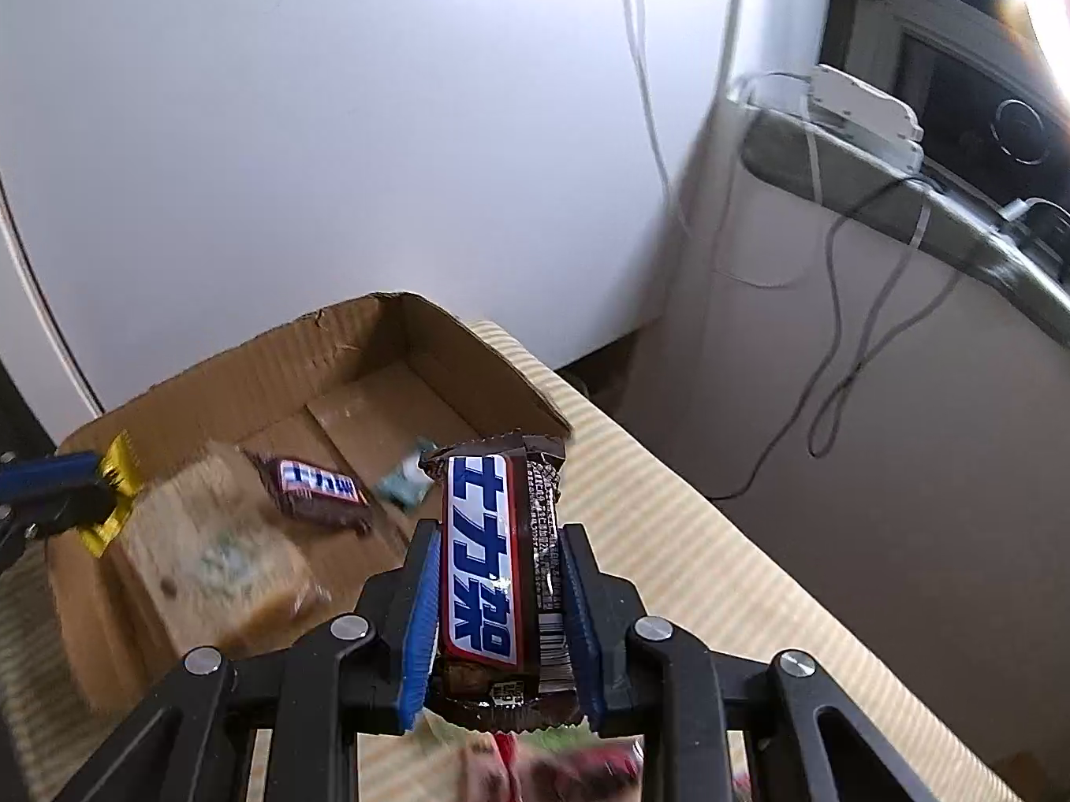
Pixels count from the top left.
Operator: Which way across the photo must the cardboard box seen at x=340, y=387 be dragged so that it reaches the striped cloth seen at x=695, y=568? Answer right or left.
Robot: right
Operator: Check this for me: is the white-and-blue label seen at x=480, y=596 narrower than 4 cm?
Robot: yep
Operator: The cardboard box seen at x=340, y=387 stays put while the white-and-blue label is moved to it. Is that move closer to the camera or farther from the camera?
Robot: farther
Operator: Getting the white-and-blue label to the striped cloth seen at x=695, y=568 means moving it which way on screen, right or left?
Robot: right
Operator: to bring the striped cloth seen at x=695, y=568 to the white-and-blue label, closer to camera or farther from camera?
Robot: closer
